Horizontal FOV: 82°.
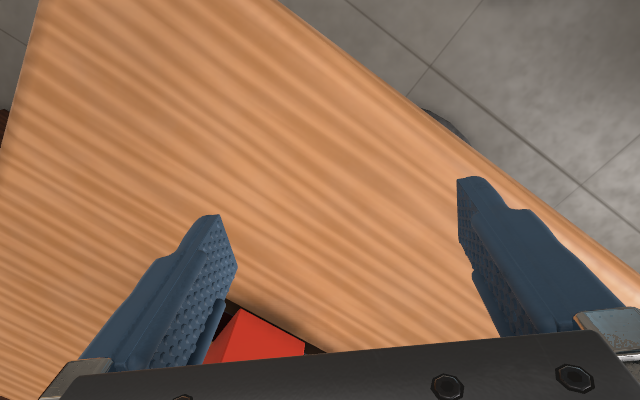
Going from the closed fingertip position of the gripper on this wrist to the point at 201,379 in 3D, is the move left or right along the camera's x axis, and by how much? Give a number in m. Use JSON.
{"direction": "left", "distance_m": 0.029}

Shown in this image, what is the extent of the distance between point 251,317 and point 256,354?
0.04 meters

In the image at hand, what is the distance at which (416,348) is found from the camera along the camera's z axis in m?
0.06

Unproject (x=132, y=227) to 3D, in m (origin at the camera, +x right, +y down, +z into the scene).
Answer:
(-0.207, 0.030, 0.406)

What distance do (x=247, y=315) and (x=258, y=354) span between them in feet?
0.15

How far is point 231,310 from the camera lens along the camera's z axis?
1.421 feet

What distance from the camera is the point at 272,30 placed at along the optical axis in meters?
0.31

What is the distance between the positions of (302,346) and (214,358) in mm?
101

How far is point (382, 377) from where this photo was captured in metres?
0.06

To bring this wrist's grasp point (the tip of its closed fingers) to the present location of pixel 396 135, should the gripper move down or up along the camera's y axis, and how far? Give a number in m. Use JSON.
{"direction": "up", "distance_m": 0.070}

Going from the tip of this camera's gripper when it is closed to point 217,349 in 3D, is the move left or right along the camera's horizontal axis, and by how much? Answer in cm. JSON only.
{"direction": "left", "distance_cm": 11.9}

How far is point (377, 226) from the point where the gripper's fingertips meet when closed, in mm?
237

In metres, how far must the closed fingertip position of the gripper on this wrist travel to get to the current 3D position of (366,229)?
0.24

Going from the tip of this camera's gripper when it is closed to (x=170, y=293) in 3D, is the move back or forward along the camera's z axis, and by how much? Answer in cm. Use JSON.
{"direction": "back", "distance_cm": 4.4}

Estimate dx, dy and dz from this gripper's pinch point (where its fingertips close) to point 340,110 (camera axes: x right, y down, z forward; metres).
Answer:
(0.011, -0.091, 0.178)

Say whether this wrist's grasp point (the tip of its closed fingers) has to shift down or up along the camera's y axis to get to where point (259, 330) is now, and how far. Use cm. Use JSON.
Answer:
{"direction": "down", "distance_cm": 13.5}

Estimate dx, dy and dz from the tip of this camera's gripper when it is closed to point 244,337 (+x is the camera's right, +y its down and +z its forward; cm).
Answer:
(-8.8, 13.6, 24.1)

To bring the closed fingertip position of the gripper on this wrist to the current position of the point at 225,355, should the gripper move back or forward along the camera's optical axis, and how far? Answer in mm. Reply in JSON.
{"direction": "forward", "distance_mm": 212}

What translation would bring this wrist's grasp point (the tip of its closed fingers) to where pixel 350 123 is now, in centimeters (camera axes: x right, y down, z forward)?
(2.0, -8.1, 18.3)

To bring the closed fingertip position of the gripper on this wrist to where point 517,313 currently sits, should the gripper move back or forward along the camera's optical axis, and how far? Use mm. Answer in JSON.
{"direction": "back", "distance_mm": 57}
